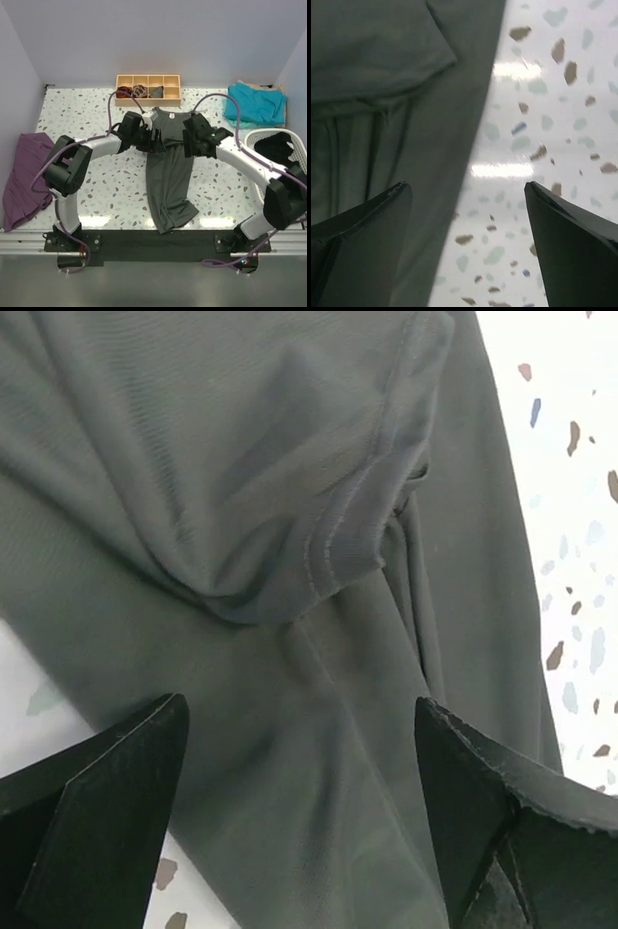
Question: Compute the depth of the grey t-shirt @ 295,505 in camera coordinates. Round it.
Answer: approx. 0.17 m

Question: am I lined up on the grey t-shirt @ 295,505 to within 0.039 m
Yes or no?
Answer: yes

